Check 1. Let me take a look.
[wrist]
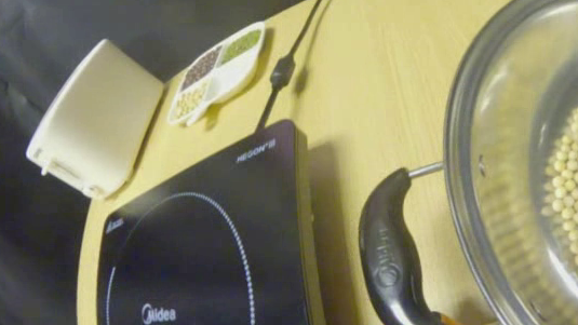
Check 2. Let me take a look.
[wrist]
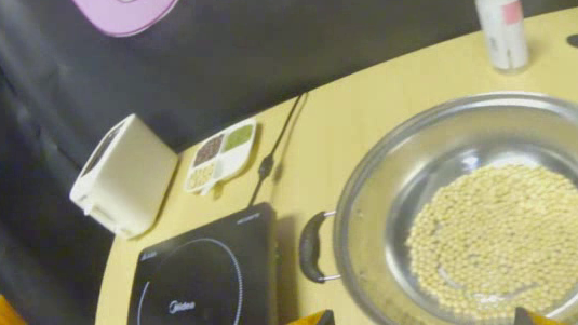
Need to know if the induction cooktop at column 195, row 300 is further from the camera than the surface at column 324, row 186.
No

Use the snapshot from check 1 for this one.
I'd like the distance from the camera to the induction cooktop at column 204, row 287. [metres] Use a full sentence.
The range from the camera to the induction cooktop at column 204, row 287 is 0.196 m.

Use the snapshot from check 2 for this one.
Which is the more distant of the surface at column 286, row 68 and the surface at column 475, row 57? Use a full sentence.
Seen from the camera, of the surface at column 286, row 68 and the surface at column 475, row 57 the further one is the surface at column 286, row 68.

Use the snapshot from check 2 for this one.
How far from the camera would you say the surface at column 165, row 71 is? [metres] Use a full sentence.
The range from the camera to the surface at column 165, row 71 is 0.640 m.

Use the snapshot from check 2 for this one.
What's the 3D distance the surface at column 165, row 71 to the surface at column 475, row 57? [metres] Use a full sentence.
The direct distance between the surface at column 165, row 71 and the surface at column 475, row 57 works out to 0.572 m.

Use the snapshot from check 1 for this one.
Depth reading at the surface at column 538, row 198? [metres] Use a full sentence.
The camera sees the surface at column 538, row 198 at a depth of 0.141 m.

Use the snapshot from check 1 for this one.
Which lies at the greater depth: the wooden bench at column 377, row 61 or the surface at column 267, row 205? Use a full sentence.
Given the wooden bench at column 377, row 61 and the surface at column 267, row 205, the farther one from the lens is the wooden bench at column 377, row 61.

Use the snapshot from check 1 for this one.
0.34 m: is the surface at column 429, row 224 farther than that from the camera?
No

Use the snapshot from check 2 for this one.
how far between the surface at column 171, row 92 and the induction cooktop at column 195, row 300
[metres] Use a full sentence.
Measured in 3D, the distance from the surface at column 171, row 92 to the induction cooktop at column 195, row 300 is 0.476 m.

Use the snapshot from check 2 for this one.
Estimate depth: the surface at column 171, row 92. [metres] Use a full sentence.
Seen from the camera, the surface at column 171, row 92 lies at a depth of 0.679 m.

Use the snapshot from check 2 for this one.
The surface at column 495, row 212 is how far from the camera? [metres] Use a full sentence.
Measured from the camera, the surface at column 495, row 212 is 0.284 m away.

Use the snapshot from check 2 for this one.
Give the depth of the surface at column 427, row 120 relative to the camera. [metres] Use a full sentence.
By my estimate, the surface at column 427, row 120 is 0.332 m from the camera.

